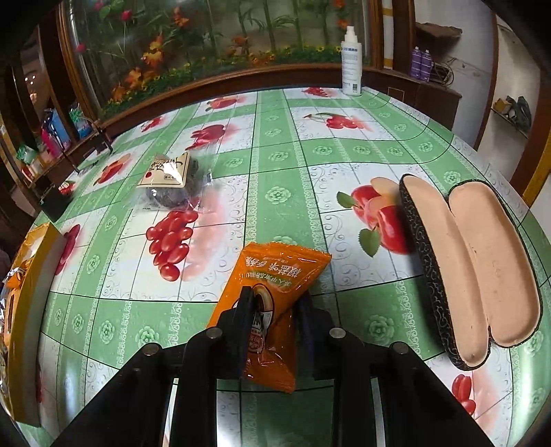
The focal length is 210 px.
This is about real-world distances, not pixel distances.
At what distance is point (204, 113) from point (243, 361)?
0.458m

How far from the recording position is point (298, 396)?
92 millimetres

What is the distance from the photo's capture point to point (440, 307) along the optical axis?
8.3 centimetres

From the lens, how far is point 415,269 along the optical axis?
0.126 meters

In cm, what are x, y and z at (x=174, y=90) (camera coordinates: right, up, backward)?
(-53.6, 80.6, -86.6)

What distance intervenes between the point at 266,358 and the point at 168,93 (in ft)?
4.221

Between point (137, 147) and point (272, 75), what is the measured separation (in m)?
0.906

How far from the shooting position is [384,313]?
11.3cm

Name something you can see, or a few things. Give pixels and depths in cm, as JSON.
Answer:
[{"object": "orange snack packet", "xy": [272, 303], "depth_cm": 11.0}]

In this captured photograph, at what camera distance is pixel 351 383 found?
0.050 metres

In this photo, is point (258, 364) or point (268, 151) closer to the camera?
point (258, 364)

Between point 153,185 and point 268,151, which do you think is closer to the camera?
point 153,185

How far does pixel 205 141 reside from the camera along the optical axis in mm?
286

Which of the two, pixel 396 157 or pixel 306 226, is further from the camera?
pixel 396 157

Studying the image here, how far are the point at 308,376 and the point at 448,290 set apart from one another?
0.091 metres

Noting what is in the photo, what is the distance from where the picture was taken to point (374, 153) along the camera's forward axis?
21.8 centimetres

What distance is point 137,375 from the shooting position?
0.051m

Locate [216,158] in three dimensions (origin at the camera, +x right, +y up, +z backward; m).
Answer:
(-0.070, 0.098, -0.246)
